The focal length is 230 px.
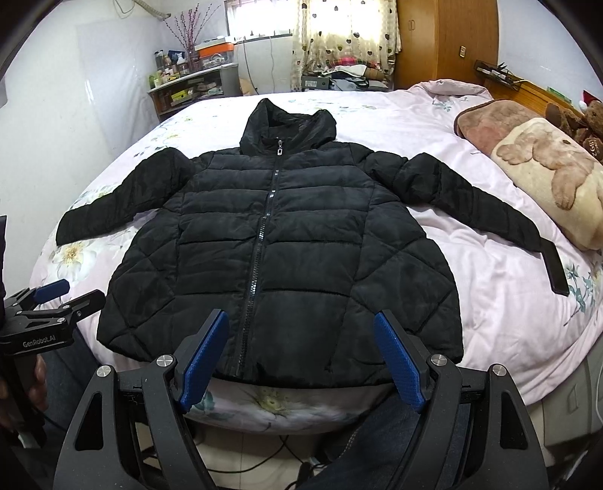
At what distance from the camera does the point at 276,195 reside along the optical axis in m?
0.389

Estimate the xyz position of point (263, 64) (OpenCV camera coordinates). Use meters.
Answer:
(-0.326, -1.702, 1.559)

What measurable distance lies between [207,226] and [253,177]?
0.146 m

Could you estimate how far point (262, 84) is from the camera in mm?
1718

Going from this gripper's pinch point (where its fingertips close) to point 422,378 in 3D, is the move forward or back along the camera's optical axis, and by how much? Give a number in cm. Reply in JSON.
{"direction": "back", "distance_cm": 6.5}

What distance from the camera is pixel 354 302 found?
238 mm

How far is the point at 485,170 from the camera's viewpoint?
1.541 ft

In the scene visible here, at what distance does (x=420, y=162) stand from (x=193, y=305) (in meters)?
0.478

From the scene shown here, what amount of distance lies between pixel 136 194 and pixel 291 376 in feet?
1.464

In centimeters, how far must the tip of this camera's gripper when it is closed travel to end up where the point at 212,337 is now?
5.4

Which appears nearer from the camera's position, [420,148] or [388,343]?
[388,343]

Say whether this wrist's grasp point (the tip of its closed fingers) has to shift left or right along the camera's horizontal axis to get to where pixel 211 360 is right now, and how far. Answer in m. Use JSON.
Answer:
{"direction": "left", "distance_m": 0.039}

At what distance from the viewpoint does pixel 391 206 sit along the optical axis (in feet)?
1.167

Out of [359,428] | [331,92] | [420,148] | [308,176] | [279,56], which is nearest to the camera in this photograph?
[359,428]

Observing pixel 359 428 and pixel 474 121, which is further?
pixel 474 121

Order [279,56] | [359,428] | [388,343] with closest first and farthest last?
[388,343] < [359,428] < [279,56]

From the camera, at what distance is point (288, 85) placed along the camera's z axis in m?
1.713

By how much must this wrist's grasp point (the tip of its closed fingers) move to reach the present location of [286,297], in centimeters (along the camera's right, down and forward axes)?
(-1.5, 1.2, 11.8)

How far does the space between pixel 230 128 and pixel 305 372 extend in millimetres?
804

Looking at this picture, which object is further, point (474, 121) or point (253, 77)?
point (253, 77)

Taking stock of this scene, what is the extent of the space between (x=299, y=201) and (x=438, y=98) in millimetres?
1231

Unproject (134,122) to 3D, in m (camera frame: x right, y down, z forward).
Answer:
(-1.276, -1.011, 1.242)

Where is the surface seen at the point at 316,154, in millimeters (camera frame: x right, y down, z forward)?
(37, -212, 469)

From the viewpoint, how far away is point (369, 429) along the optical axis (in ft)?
0.609

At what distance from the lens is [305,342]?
0.692ft

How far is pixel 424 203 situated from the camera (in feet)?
1.258

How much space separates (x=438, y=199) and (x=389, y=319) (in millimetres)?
354
